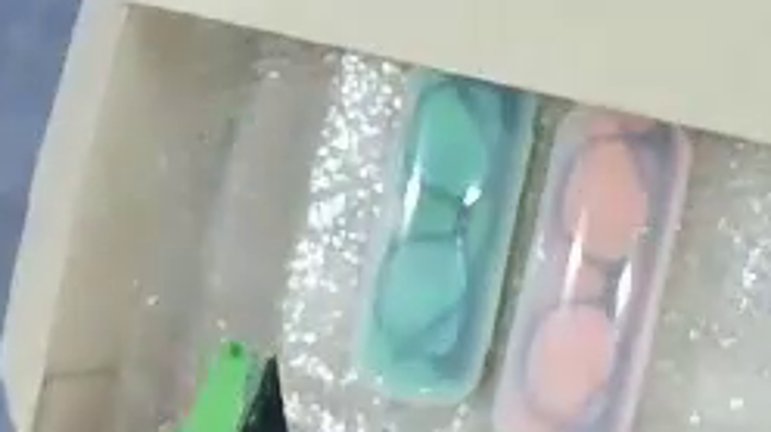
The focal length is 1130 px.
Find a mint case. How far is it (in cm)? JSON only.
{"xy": [443, 237], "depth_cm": 50.5}
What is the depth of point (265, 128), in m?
0.551
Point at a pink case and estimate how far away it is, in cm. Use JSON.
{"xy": [601, 281], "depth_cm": 50.8}
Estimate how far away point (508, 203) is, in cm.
50.7
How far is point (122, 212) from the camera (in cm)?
49.0
